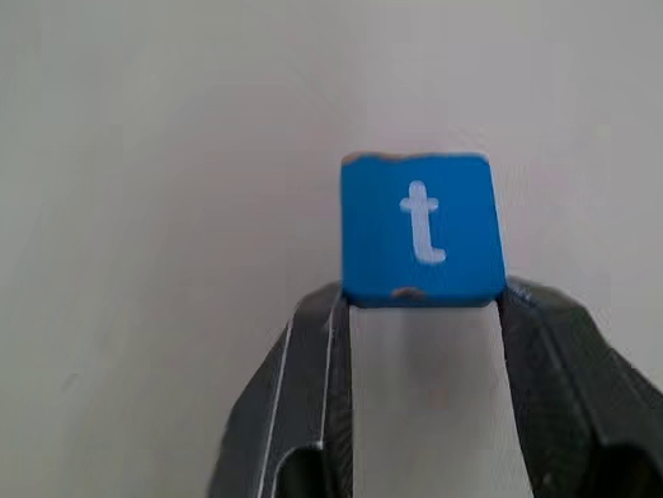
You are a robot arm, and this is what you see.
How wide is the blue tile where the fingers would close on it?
3.0 cm.
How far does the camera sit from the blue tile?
9.6 cm.
